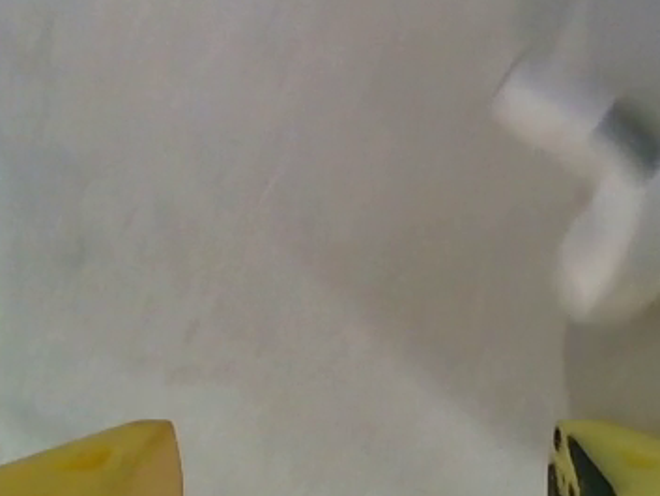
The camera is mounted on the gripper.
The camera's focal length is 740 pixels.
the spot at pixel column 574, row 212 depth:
3.6 inches
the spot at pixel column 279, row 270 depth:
4.8 inches
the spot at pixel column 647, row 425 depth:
3.6 inches
